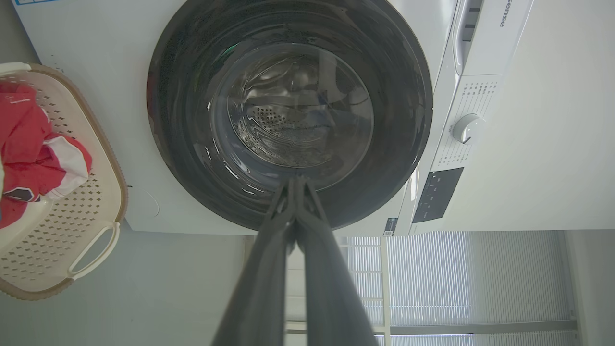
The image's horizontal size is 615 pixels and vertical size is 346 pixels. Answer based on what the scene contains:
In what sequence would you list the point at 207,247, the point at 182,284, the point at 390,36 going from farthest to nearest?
1. the point at 207,247
2. the point at 182,284
3. the point at 390,36

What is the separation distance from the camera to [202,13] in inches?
12.77

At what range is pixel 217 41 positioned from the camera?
35.1 centimetres

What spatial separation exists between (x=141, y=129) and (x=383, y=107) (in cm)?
46.3

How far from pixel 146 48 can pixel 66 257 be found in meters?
0.37

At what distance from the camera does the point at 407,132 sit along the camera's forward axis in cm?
41.6

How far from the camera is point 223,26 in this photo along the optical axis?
1.108ft

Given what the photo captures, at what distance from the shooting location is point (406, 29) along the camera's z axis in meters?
0.34

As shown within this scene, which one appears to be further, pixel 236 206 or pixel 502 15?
pixel 236 206

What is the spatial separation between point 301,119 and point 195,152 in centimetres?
21.5

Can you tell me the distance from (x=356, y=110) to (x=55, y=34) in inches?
21.20

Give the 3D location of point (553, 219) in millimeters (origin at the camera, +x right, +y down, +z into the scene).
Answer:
(690, 143, 619)

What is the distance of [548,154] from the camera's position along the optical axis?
0.50 metres

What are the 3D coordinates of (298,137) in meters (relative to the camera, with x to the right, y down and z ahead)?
(-0.015, -0.066, 0.509)

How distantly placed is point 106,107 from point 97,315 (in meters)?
0.51

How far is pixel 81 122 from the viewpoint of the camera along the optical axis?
38.3 cm

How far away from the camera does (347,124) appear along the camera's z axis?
1.532ft

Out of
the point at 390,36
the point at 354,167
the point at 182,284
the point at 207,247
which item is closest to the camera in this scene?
the point at 390,36

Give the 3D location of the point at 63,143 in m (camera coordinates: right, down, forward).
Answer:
(-0.408, -0.041, 0.379)

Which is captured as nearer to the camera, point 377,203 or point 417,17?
point 417,17

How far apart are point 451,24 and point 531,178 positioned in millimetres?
433

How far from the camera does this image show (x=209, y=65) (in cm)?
37.5

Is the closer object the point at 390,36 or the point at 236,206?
the point at 390,36
